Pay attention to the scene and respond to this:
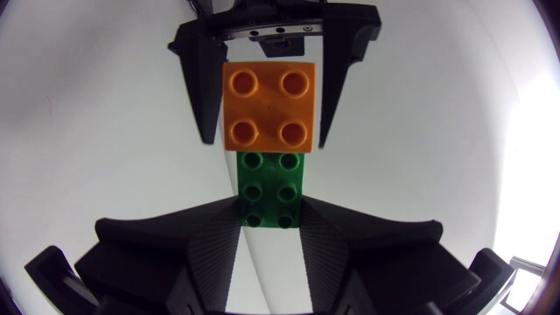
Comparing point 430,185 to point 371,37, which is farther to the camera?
point 430,185

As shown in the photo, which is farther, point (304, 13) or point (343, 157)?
point (343, 157)

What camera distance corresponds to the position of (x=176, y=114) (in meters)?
0.39

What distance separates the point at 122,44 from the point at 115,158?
191 millimetres

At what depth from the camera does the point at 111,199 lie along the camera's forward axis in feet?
0.56

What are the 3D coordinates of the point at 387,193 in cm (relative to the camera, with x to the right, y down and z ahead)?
(38.0, 15.4, 57.0)

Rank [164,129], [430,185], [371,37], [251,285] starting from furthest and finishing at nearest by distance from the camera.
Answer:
[430,185]
[251,285]
[164,129]
[371,37]

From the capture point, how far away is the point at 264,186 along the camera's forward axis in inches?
3.82

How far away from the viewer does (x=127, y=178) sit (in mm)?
208

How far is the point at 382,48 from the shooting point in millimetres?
610

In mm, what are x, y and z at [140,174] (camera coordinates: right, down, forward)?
(-188, 39, 237)

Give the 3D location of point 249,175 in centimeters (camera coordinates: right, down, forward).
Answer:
(-1.1, 1.4, 9.6)

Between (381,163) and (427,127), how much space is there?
0.24 m

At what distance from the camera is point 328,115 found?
10.4cm

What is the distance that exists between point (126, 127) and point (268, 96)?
255mm

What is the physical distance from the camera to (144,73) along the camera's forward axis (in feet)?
0.95

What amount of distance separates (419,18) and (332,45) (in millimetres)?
993

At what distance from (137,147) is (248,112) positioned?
0.26m

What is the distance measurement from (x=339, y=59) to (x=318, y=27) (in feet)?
0.15

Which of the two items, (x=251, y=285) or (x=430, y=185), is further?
(x=430, y=185)

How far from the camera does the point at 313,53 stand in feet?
2.12

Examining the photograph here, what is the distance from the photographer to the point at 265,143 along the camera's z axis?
0.256 feet

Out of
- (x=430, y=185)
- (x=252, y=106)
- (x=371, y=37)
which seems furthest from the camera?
(x=430, y=185)
